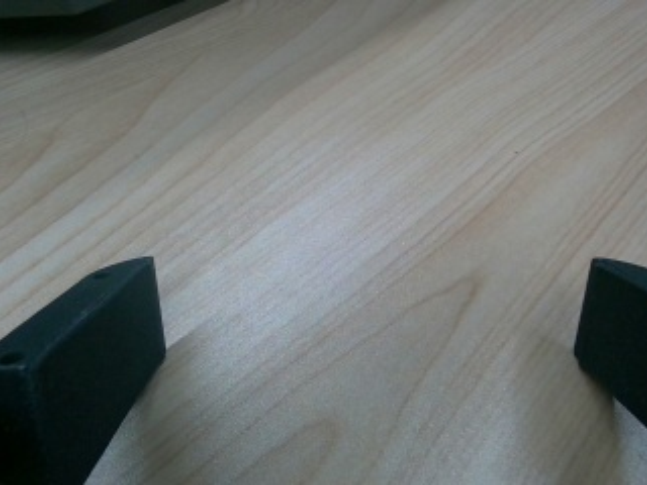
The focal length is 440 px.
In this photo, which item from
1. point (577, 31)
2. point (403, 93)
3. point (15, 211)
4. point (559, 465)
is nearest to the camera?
point (559, 465)

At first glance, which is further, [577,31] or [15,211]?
[577,31]

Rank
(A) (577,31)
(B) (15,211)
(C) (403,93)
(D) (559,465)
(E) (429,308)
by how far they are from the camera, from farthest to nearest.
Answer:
(A) (577,31)
(C) (403,93)
(B) (15,211)
(E) (429,308)
(D) (559,465)

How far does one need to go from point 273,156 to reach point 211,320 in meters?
0.06

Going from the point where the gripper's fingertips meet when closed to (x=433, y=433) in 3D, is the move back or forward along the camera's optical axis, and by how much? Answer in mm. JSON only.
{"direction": "back", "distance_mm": 28}

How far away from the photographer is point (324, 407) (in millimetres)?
89

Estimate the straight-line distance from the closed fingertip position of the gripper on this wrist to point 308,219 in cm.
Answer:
2.2

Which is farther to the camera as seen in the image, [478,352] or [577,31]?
[577,31]

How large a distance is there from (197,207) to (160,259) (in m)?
0.02

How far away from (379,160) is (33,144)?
0.360ft

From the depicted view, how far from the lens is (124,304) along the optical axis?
0.07 meters

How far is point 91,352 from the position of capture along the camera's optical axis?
6.6cm

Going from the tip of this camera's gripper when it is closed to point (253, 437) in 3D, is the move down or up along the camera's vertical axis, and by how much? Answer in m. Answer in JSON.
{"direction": "down", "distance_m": 0.031}

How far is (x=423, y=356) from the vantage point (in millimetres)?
95

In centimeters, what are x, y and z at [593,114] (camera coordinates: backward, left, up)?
(-14.5, -9.0, 4.3)

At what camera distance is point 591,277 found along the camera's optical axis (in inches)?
3.07

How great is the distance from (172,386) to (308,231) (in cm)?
5.0

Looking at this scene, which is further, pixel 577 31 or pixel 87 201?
pixel 577 31

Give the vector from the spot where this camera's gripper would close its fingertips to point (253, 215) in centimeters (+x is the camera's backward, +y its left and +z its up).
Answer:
(-0.8, 3.0, 1.5)

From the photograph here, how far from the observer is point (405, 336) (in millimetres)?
98

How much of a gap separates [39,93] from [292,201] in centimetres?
10.6

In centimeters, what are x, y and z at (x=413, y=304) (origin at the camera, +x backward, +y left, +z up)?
(-10.3, -2.1, -1.5)

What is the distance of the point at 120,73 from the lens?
0.533ft

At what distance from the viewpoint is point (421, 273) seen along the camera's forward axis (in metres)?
0.11

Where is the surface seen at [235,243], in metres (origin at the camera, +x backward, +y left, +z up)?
(-0.115, 0.023, 0.000)

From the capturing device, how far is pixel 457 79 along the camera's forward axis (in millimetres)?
157
